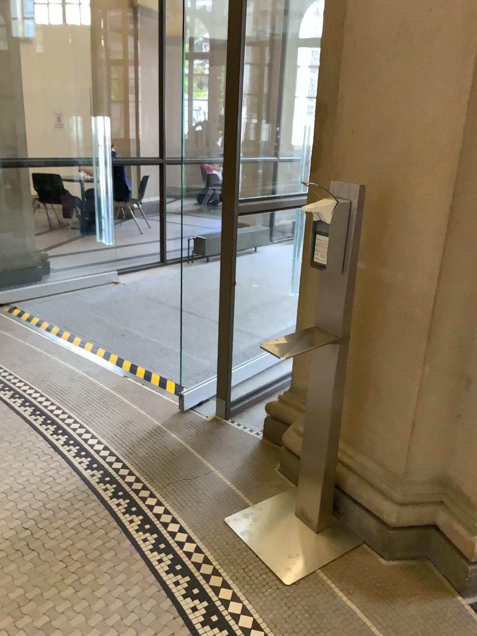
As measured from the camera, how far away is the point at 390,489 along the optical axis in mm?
2008

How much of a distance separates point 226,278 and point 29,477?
1280 millimetres

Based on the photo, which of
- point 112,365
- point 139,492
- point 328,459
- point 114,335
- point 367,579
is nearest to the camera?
point 367,579

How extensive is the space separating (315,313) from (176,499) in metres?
1.01

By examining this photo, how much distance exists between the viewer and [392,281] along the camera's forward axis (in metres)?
1.88

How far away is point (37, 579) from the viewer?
1843 mm

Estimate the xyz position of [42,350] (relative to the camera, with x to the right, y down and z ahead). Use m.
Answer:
(-1.35, 0.23, 3.65)

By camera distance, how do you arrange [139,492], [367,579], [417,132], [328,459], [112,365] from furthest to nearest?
[112,365] → [139,492] → [328,459] → [367,579] → [417,132]

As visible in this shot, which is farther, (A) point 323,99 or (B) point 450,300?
(A) point 323,99

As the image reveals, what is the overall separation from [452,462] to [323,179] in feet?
4.03

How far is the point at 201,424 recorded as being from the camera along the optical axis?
113 inches

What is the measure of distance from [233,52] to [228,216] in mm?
711

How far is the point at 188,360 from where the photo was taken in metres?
3.64

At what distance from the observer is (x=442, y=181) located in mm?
1657

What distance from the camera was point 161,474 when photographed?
2414mm

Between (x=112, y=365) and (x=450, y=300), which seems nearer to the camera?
(x=450, y=300)

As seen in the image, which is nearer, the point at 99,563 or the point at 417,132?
the point at 417,132

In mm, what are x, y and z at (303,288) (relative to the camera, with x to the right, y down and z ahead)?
(254, -112, 2125)

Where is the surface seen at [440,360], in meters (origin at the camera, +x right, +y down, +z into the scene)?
(0.69, 0.15, 1.84)

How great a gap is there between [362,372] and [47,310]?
313cm

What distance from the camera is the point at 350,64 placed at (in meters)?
1.88

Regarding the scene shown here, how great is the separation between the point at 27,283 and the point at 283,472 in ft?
11.2

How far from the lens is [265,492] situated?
232 cm
